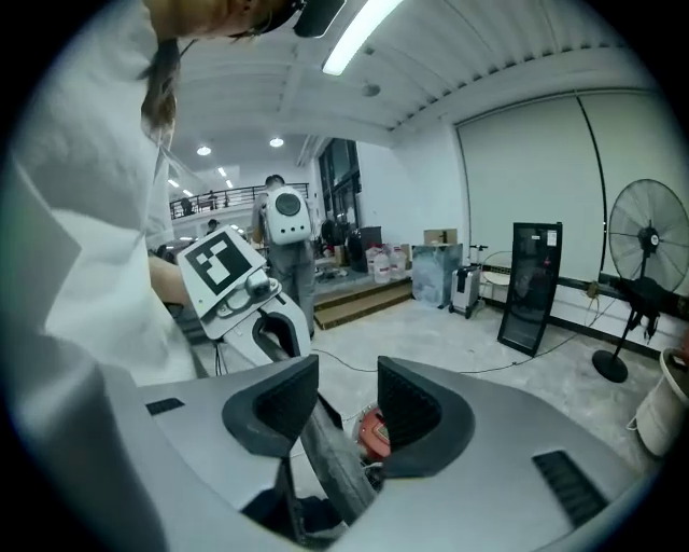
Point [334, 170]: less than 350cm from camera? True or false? False
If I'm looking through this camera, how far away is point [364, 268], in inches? 124.2in
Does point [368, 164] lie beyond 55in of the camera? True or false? True
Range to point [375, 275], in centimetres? 274.9cm
